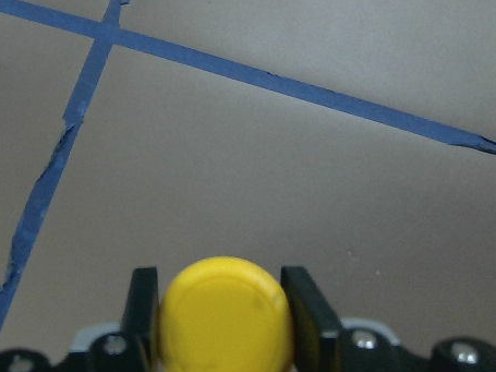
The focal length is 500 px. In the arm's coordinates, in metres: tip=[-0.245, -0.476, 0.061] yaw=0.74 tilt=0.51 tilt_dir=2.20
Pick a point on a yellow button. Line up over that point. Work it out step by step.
Yellow button: pixel (225, 323)
Spot straight below the gripper: (220, 301)
Error right in the picture ≈ -0.001 m
Error up in the picture ≈ -0.007 m
Picture right, in the arm's axes = (cos(yaw), sin(yaw)) = (cos(0.74), sin(0.74)) = (0.738, 0.674)
Picture up, in the arm's axes = (-sin(yaw), cos(yaw)) = (-0.674, 0.738)
Move = error right * picture right + error up * picture up = -0.001 * (0.738, 0.674) + (-0.007) * (-0.674, 0.738) = (0.004, -0.006) m
Goal = tip + move = (-0.245, -0.476) + (0.004, -0.006) = (-0.241, -0.482) m
Length of the move = sqrt(0.004^2 + (-0.006)^2) = 0.007 m
Lined up to begin with (within 0.02 m)? 0.007 < 0.02, so yes
